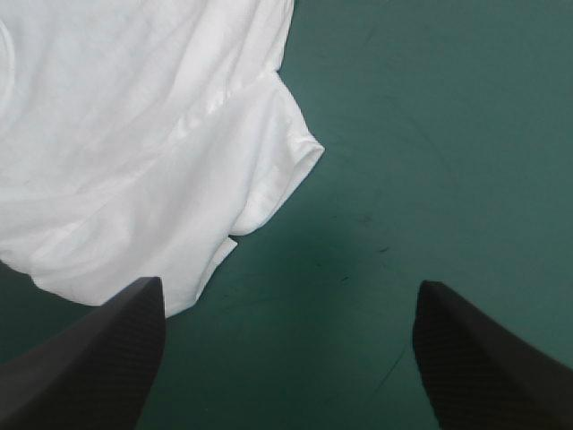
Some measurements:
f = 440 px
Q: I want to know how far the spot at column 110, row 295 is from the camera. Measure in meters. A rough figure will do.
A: That's 0.29m.
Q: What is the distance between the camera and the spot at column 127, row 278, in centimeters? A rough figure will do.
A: The camera is 29cm from the spot at column 127, row 278.
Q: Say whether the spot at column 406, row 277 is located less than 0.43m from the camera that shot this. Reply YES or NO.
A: YES
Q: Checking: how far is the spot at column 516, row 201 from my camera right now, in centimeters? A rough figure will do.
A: The camera is 29cm from the spot at column 516, row 201.
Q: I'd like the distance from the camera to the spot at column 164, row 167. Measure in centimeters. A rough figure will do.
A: Depth: 30cm.
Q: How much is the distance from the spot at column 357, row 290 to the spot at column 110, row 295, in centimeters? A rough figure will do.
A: approx 16cm
